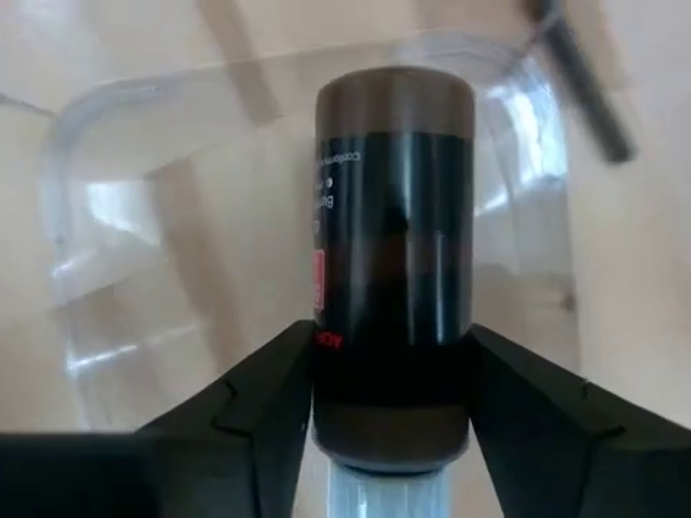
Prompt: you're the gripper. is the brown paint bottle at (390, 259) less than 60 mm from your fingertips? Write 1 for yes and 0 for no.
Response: 1

